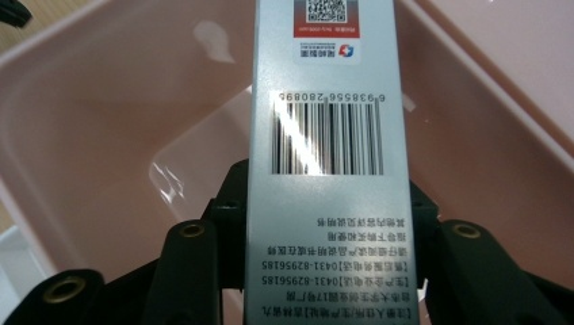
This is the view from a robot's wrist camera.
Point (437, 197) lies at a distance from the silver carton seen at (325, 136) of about 15.5 cm.
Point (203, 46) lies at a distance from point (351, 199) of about 13.8 cm.
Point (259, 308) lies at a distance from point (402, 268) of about 3.4 cm.
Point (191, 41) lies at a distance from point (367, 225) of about 14.0 cm.
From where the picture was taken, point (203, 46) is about 16.8 cm away.
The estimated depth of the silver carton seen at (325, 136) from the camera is 7.4 cm.
